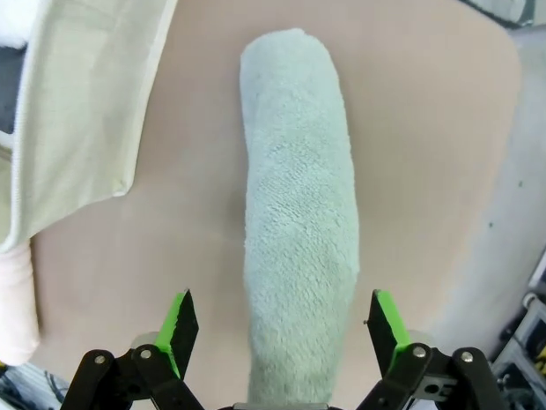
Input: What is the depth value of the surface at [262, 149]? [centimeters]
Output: Approx. 17.5 centimeters
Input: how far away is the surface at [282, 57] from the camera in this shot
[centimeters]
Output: Approx. 20.1 centimeters
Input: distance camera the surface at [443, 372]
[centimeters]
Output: Approx. 9.1 centimeters
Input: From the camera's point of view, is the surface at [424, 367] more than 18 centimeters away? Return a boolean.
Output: False
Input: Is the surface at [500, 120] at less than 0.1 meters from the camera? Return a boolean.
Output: False
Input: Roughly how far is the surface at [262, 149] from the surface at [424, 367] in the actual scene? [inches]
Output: Approx. 5.2 inches
